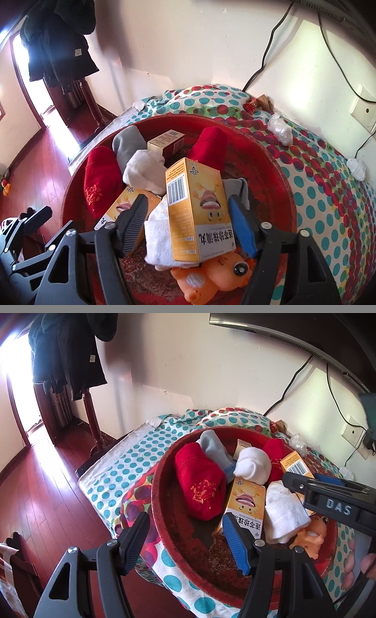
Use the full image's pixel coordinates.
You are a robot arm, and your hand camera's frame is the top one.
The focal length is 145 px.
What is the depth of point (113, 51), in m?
0.713
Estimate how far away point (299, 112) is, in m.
0.306
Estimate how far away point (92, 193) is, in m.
0.165
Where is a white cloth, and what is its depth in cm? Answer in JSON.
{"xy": [157, 235], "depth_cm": 12.7}
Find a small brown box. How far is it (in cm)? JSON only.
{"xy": [166, 142], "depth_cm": 21.8}
